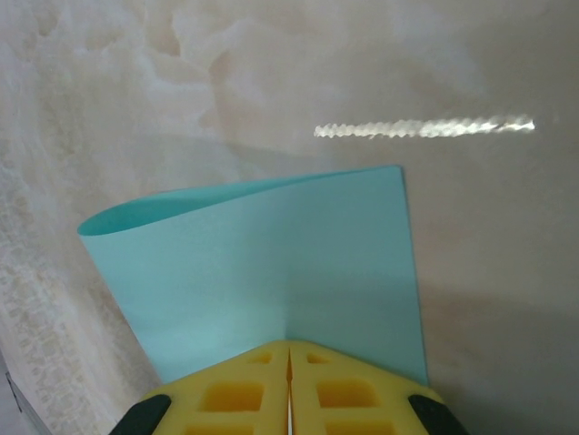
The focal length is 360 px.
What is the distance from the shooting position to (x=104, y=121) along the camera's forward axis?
0.122 meters

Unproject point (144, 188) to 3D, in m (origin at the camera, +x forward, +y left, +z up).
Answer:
(0.118, 0.048, 0.009)

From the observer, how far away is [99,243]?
0.105 metres

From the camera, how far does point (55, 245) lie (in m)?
0.199

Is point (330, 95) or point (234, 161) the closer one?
point (330, 95)

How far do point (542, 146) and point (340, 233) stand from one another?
35 mm

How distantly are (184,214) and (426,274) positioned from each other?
0.196 ft

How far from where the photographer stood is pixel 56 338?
0.269 m

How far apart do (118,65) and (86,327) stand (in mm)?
162

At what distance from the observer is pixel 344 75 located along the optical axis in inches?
2.47

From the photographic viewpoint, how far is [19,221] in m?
0.238

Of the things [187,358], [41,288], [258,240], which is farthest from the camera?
[41,288]

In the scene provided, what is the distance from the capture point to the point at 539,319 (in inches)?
2.11

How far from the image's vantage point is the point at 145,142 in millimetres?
109

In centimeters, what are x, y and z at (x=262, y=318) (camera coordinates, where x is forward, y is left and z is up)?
(9.1, 0.7, -2.6)

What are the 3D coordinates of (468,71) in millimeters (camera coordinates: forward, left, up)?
(51, -26, 21)

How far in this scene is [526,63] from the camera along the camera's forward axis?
0.046 metres

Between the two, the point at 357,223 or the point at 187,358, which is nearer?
the point at 357,223

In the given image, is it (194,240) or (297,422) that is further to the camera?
(194,240)

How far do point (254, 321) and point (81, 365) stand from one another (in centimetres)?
21.4

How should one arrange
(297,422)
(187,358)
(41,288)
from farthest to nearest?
1. (41,288)
2. (187,358)
3. (297,422)

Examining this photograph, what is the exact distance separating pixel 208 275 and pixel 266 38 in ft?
0.194

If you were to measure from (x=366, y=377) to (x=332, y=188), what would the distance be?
0.122 ft
